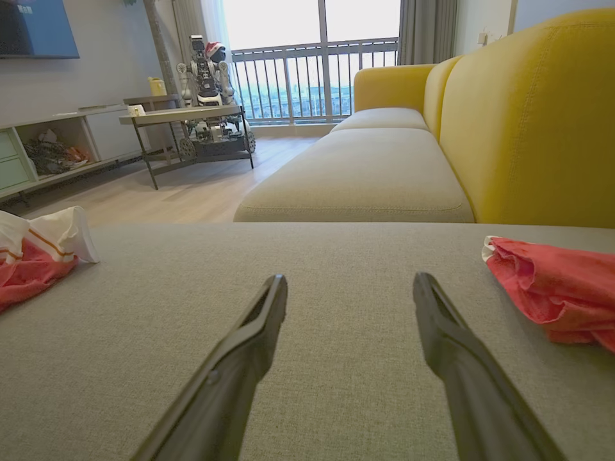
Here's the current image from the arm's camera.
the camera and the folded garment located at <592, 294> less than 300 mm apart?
Yes
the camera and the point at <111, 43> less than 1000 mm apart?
No
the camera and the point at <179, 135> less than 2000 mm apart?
No
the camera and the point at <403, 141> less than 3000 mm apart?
Yes
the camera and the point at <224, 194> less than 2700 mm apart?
Yes
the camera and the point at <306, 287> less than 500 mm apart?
Yes
